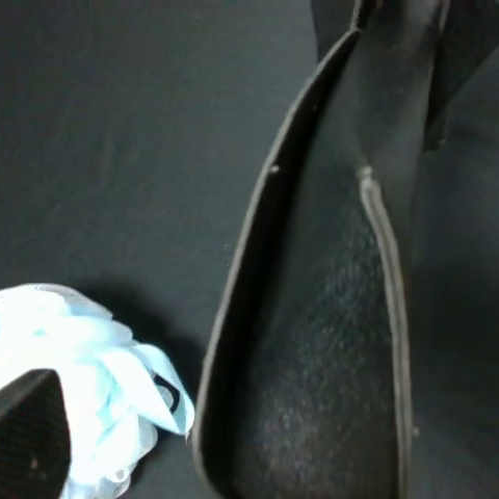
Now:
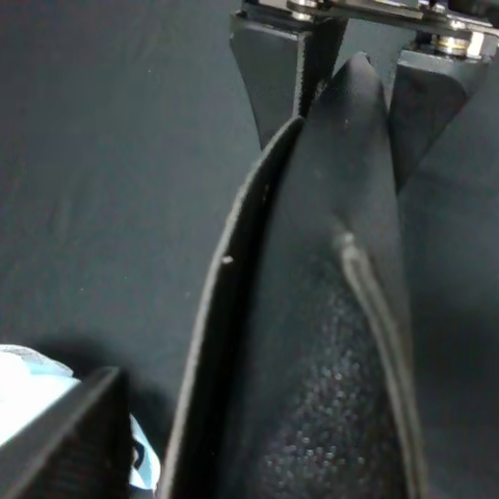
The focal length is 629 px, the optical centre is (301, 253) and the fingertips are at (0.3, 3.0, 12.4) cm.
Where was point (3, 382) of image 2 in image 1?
[45, 319]
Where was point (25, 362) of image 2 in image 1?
[66, 302]
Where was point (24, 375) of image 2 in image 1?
[64, 314]
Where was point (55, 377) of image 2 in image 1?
[95, 319]
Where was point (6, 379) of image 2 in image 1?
[48, 317]
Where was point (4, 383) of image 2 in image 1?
[46, 320]
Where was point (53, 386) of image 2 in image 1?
[94, 328]
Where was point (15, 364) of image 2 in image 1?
[55, 303]
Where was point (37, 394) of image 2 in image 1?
[76, 333]
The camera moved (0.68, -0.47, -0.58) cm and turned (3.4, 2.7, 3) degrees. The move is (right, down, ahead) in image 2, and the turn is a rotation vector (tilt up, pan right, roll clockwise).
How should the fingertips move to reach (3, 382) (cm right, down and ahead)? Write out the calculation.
Match in image 1: (45, 319)
Lens distortion: small
Corrected for the turn = (45, 319) rotated by (-3.4, -2.7, -3) degrees = (12, 373)
Shift in x = 12 - 3 = 9 px, too small to triangulate
Depth ≈ 32.9 cm
Right of the camera ≈ -15.4 cm
Down from the camera ≈ 6.7 cm
From the fingertips = (right, down, depth) - fingertips = (-15.4, 6.7, 32.9) - (0.3, 3.0, 12.4) = (-15.7, 3.7, 20.5) cm
Is that point where the fingertips would close? no
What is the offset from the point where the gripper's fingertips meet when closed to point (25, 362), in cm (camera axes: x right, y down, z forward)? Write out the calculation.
Match in image 1: (66, 302)
Lens distortion: small
Corrected for the turn = (66, 302) rotated by (-3.4, -2.7, -3) degrees = (34, 354)
Shift in x = 34 - 25 = 9 px, too small to triangulate
Depth ≈ 34.1 cm
Right of the camera ≈ -14.8 cm
Down from the camera ≈ 5.8 cm
From the fingertips = (right, down, depth) - fingertips = (-14.8, 5.8, 34.1) - (0.3, 3.0, 12.4) = (-15.1, 2.8, 21.7) cm
Is that point where the fingertips would close? no
